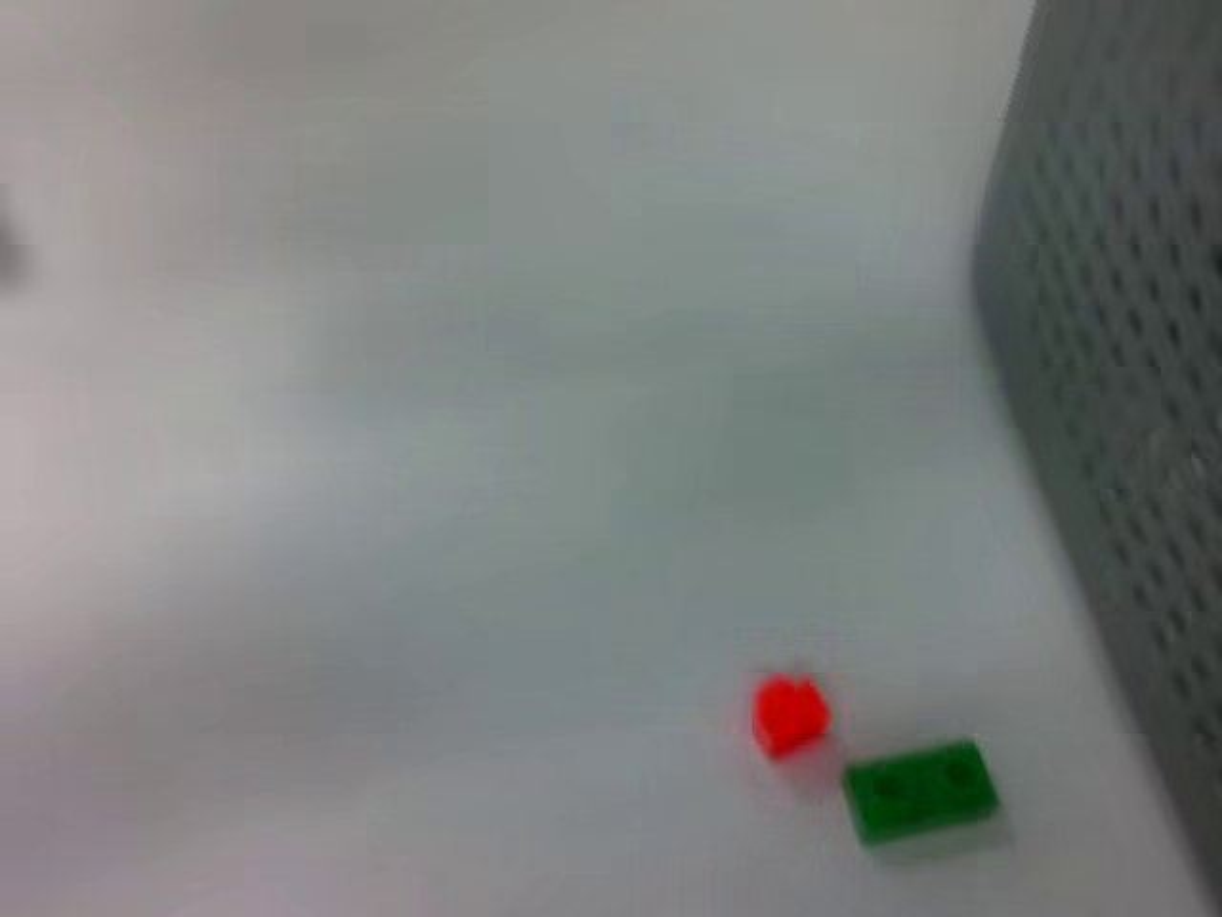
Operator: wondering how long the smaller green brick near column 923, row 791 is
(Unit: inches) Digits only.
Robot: 1.3
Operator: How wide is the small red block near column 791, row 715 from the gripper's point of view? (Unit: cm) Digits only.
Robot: 1.8
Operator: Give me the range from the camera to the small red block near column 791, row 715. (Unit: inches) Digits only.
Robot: 11.0
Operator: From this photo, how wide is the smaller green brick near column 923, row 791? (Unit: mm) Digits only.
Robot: 18
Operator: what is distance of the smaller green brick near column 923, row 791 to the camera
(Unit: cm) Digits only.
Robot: 27.4
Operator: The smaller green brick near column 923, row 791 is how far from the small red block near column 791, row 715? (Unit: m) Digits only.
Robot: 0.035
